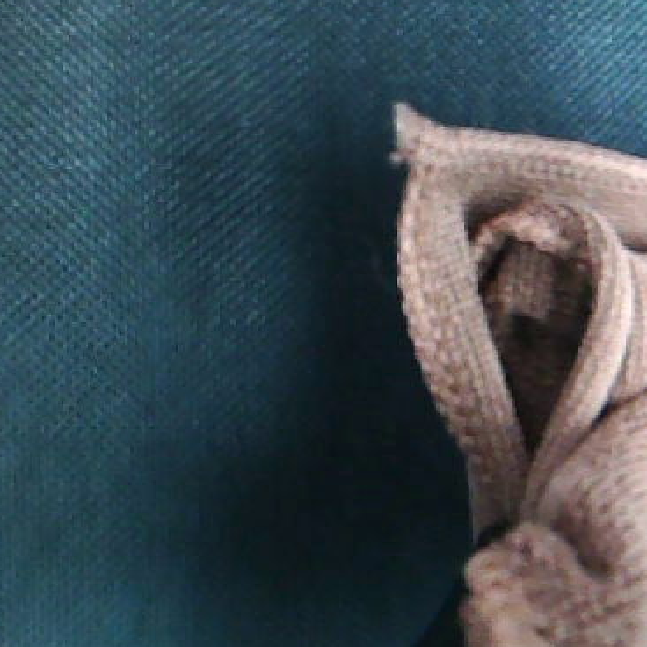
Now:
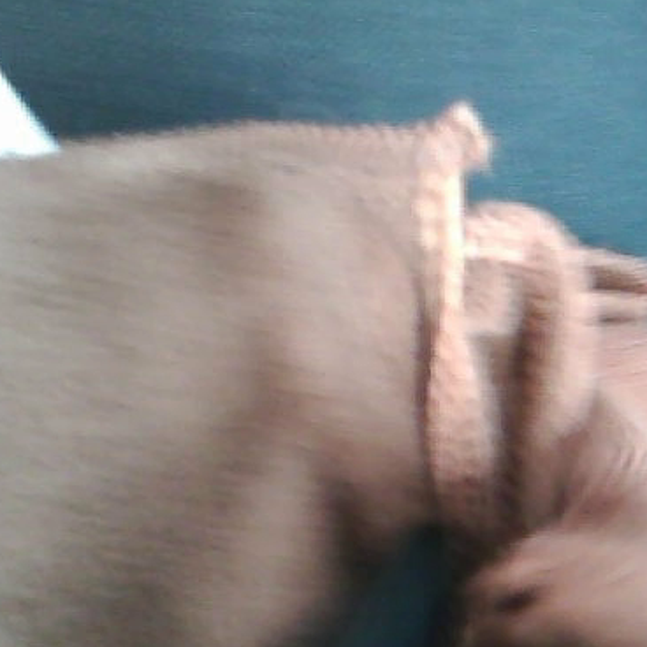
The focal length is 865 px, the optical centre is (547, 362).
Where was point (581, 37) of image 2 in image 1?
out of view
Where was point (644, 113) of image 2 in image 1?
out of view
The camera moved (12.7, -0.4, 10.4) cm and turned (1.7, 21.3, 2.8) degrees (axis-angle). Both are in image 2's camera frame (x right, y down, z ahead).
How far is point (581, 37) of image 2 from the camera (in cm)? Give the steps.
In image 1: out of view, so can't triangulate
Estimated depth ≈ 23.3 cm
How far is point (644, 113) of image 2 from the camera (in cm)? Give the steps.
In image 1: out of view, so can't triangulate
Estimated depth ≈ 24.7 cm
